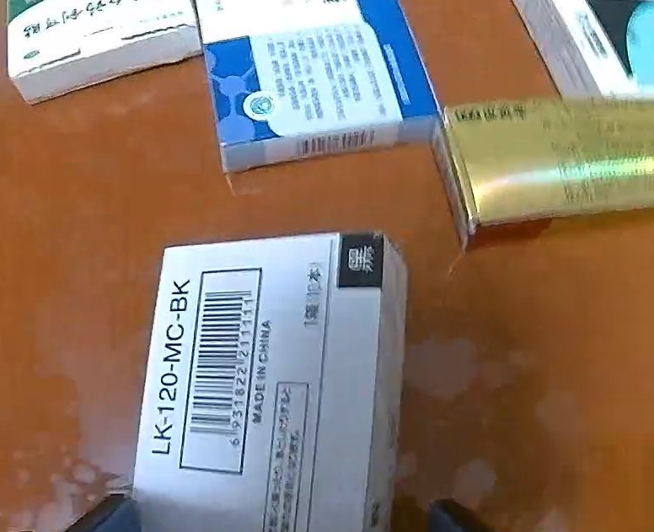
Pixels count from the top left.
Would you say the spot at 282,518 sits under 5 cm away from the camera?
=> No.
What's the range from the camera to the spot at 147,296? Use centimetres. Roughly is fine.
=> Around 19 cm.
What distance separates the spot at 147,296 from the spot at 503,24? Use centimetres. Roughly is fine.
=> Around 17 cm.
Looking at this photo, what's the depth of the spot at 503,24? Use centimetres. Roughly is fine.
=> Around 23 cm.
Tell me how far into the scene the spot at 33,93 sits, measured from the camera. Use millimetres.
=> Around 207 mm.
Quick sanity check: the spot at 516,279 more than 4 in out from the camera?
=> Yes.
